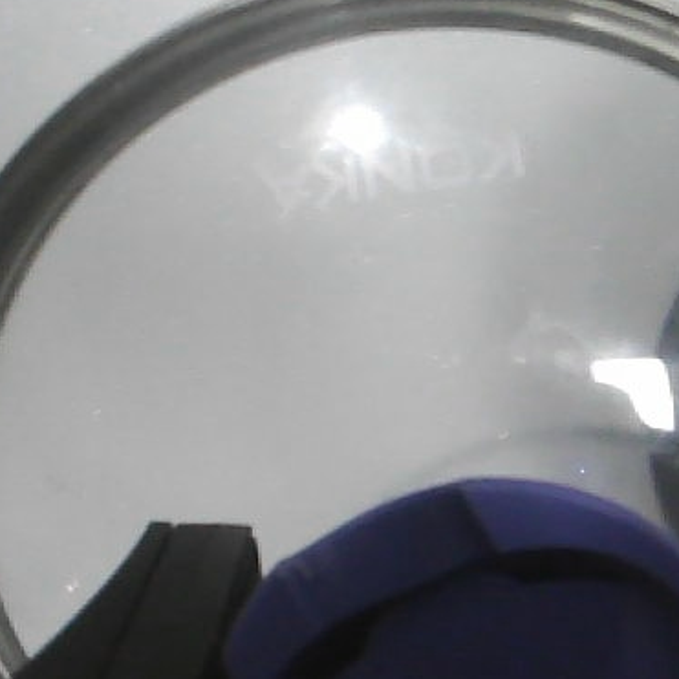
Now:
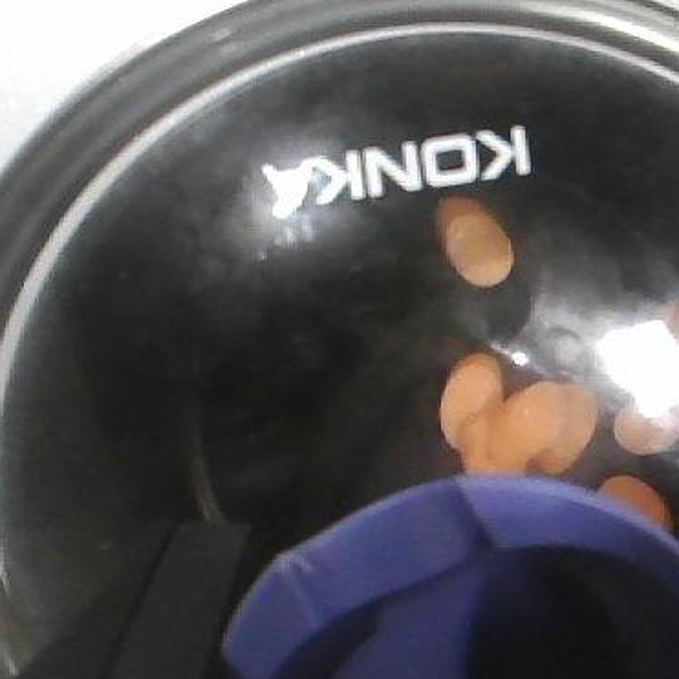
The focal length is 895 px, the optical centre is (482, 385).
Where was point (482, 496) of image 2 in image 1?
moved
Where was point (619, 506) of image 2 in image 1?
moved
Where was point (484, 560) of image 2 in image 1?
moved
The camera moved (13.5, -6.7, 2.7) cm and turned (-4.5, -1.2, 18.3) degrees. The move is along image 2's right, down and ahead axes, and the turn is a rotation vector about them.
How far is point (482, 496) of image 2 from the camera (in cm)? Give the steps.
In image 1: it moved, so can't triangulate
Depth by eye ≈ 8.7 cm
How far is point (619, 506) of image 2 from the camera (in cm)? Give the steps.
In image 1: it moved, so can't triangulate
Depth by eye ≈ 8.9 cm
